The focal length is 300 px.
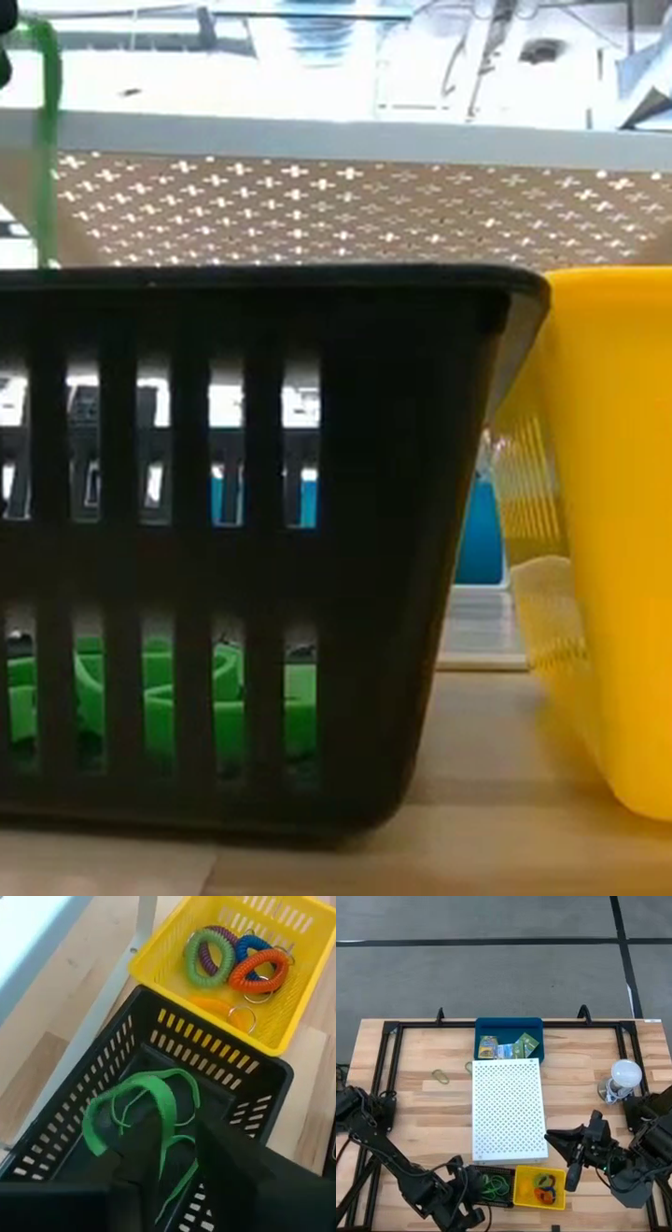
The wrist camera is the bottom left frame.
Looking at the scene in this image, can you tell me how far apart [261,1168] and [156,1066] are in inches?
6.73

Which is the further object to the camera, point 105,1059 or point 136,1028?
point 136,1028

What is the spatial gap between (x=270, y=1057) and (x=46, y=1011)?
0.17m

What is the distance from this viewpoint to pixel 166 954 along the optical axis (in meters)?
0.24

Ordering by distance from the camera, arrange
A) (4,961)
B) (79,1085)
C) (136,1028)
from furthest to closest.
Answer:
(136,1028)
(79,1085)
(4,961)

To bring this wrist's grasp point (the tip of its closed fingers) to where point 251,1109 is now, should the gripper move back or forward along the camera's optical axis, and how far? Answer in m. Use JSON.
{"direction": "forward", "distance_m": 0.092}

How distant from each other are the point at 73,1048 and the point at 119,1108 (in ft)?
0.20

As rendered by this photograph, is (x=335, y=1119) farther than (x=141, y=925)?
No

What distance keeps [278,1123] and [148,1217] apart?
0.19 m

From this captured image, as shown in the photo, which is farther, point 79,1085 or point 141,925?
point 141,925

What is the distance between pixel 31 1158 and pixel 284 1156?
6.86 inches

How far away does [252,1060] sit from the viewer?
197 millimetres

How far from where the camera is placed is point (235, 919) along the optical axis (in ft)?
0.94

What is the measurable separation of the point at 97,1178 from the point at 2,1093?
7.20 inches

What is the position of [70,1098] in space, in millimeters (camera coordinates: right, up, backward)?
(-56, -19, -169)

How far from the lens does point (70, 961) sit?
25.8 centimetres

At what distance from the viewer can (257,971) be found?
27.1cm

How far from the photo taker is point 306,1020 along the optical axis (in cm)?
27.5

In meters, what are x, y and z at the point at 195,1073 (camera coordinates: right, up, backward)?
(0.021, -0.008, -0.233)

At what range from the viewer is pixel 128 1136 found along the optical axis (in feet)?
0.26

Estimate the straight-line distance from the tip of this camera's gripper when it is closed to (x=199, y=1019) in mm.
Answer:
97

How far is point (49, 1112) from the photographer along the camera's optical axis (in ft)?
0.51

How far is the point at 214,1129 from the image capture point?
0.280 ft

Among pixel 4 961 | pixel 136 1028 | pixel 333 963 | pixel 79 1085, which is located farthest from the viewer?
pixel 333 963

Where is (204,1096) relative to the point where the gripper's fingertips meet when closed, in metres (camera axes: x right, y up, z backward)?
(0.023, -0.004, -0.119)

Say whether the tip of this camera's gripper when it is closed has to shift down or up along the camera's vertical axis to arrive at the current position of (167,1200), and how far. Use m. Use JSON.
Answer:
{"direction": "down", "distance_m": 0.069}

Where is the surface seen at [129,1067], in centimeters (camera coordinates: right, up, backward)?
(-3.0, -0.3, -22.8)
